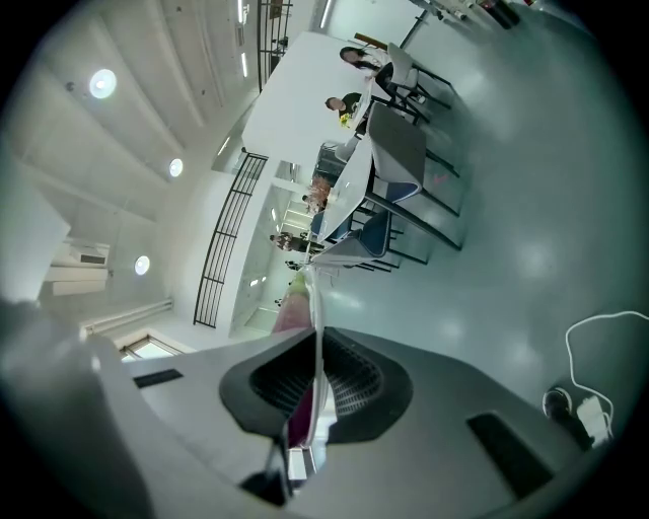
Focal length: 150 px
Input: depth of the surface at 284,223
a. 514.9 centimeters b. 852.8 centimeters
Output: b
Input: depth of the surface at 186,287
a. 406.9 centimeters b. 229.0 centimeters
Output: a
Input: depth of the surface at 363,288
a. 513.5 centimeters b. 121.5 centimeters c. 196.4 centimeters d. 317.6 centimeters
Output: c
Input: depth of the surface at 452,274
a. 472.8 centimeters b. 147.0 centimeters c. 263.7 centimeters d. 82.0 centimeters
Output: d
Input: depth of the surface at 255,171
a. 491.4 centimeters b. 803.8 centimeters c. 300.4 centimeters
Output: a
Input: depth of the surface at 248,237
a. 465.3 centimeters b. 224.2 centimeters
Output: a
